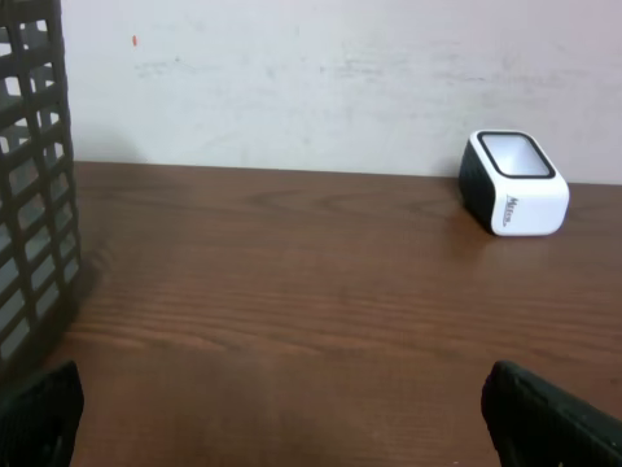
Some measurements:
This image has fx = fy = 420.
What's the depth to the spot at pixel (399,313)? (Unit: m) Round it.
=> 0.37
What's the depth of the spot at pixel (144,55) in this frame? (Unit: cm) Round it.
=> 52
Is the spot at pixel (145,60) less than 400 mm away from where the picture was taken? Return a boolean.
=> False
